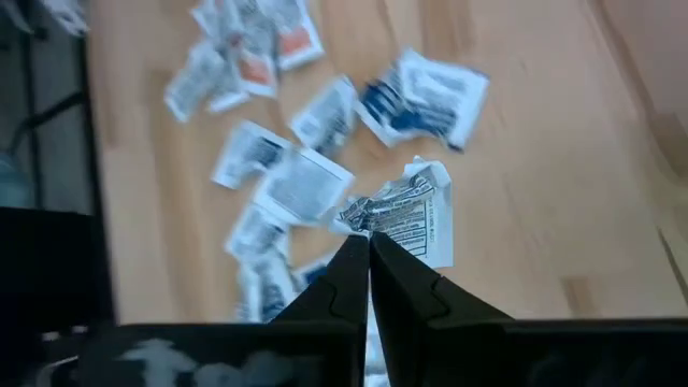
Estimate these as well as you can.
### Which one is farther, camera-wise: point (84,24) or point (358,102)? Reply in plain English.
The farther one is point (84,24).

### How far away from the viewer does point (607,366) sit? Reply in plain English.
About 3.7 cm from the camera.

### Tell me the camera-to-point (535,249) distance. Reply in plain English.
18.4 cm, roughly.

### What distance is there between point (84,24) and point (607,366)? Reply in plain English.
Approximately 43.9 cm.

